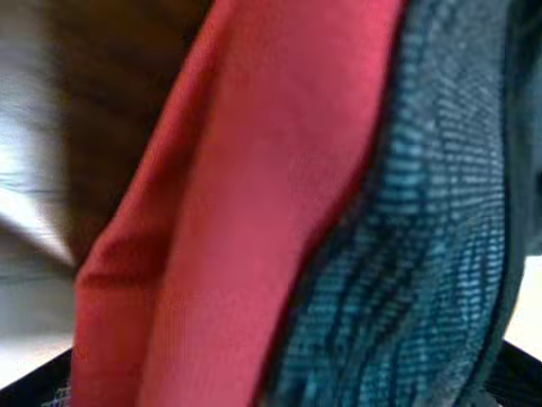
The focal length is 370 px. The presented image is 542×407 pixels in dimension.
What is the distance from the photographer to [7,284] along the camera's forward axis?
0.233 feet

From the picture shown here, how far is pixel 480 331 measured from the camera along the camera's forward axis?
0.071 m

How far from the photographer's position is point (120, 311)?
77 millimetres

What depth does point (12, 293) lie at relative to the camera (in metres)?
0.073

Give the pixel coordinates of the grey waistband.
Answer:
[435,226]

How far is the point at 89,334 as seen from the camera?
7.7 cm

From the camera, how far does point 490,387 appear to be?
0.223 ft

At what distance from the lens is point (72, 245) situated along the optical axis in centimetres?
7.3

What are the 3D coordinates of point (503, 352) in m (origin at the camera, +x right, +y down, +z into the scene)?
(0.046, 0.029, 0.069)

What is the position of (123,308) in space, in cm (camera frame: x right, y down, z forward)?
(-3.0, 2.2, 7.7)

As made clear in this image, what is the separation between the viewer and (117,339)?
0.258 feet
